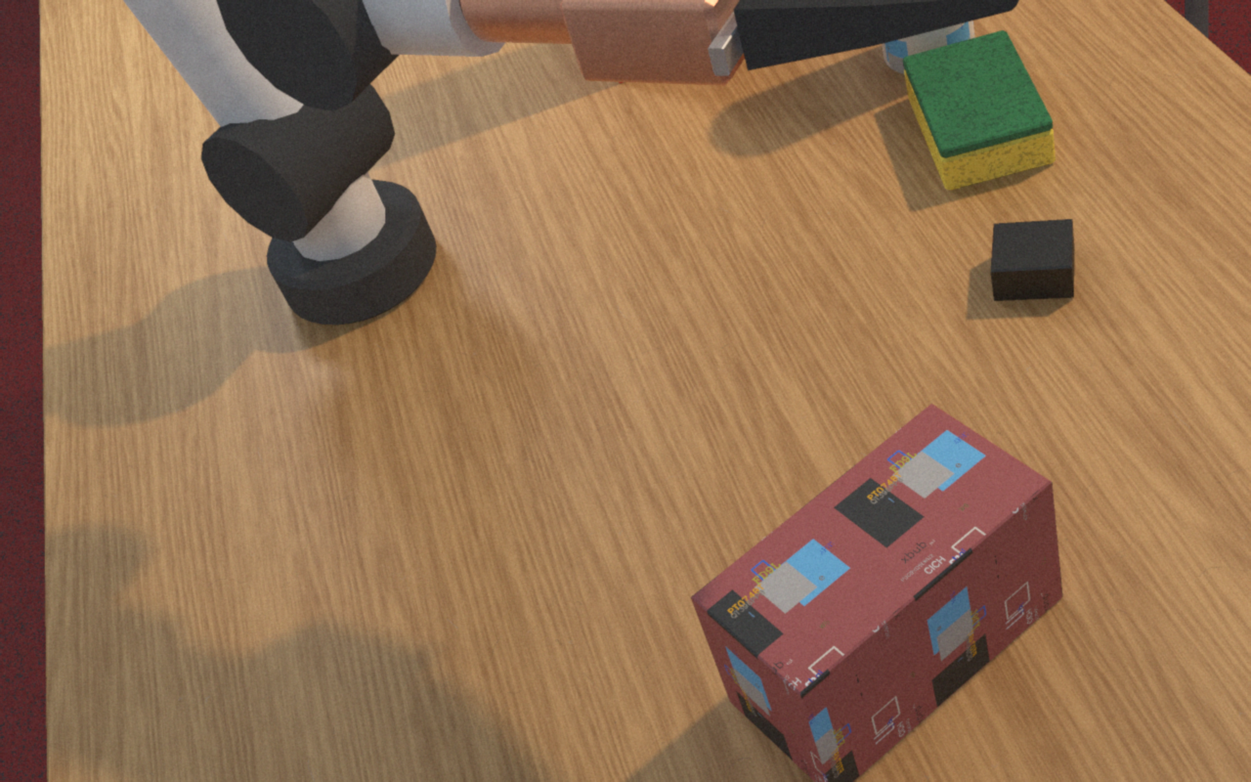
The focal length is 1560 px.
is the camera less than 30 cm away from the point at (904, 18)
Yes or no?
no
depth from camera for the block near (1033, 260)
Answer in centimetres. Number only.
74.8
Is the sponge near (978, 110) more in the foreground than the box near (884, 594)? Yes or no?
no
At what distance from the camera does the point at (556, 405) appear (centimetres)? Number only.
79.4
